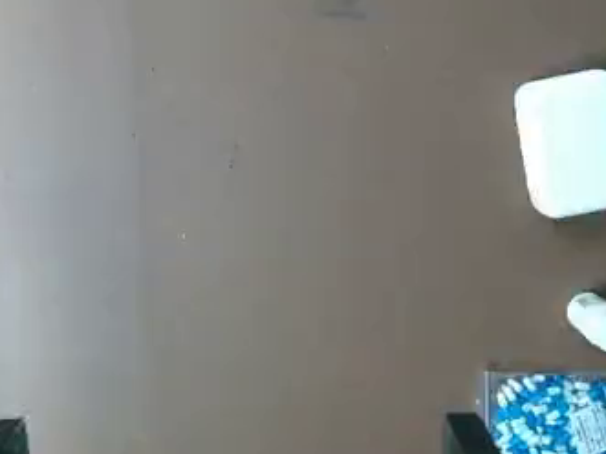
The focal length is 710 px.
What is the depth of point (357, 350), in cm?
59.7
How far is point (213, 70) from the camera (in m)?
0.578
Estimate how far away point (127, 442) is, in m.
0.614
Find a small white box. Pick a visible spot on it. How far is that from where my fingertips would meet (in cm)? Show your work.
Where the fingertips would meet: at (241, 421), depth ≈ 15.6 cm
Small white box: at (573, 132), depth ≈ 53.5 cm
Ahead = object depth - fingertip depth = 53.5 - 15.6 = 37.9 cm
Right of the fingertips ≈ 23.1 cm
Down from the fingertips ≈ -8.5 cm
Total distance = √(ahead² + right² + down²) = √(37.9² + 23.1² + (-8.5)²) = 45.2 cm
